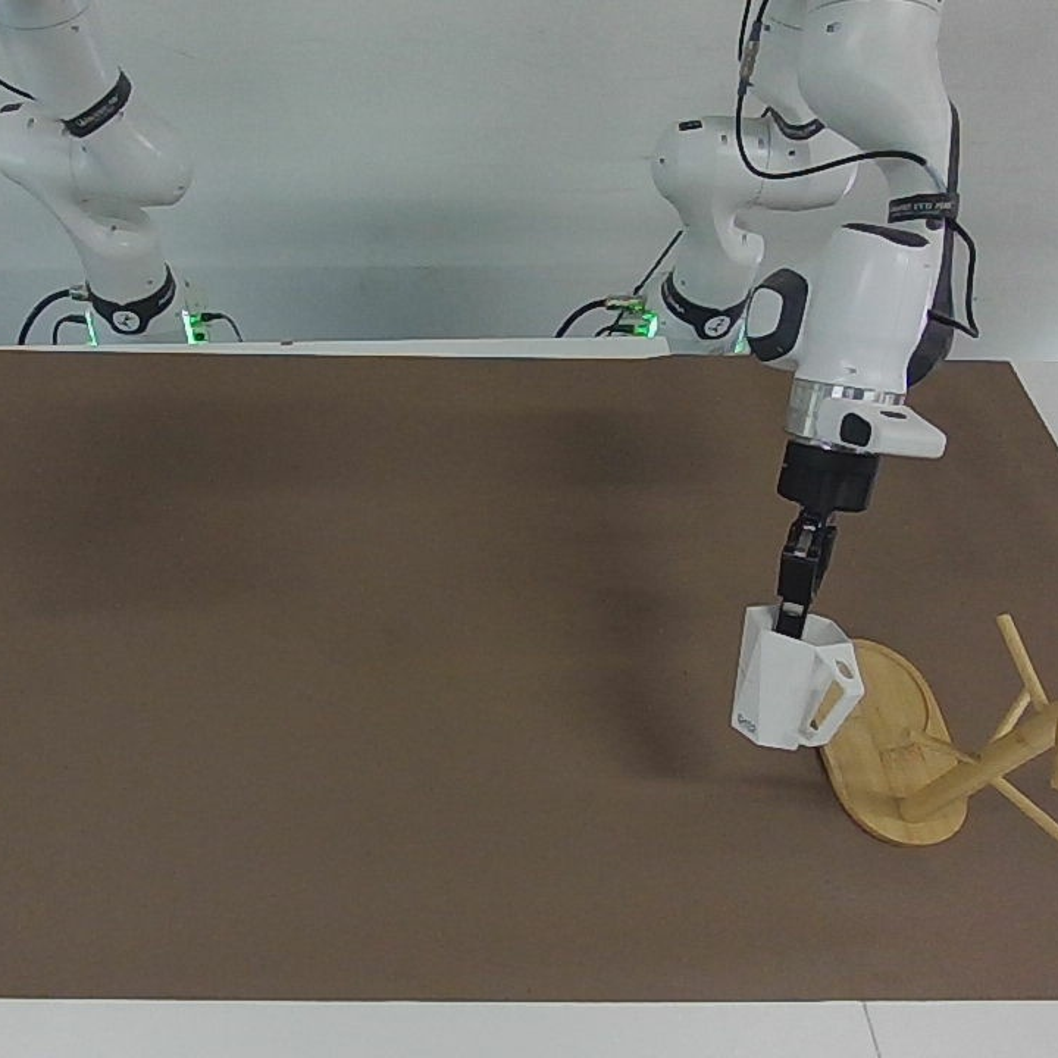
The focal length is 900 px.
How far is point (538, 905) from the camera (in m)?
0.829
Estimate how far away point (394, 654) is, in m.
0.977
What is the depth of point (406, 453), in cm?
114.1
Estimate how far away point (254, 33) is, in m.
1.491
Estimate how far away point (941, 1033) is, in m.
0.775
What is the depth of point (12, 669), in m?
0.956
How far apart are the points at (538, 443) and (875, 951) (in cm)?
65.2
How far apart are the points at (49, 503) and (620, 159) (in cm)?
122.5
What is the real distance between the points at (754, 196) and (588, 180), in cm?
67.1
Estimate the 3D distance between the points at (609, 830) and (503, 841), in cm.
10.4
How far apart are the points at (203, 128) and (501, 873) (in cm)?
137.5
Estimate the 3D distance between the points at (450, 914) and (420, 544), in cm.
41.1
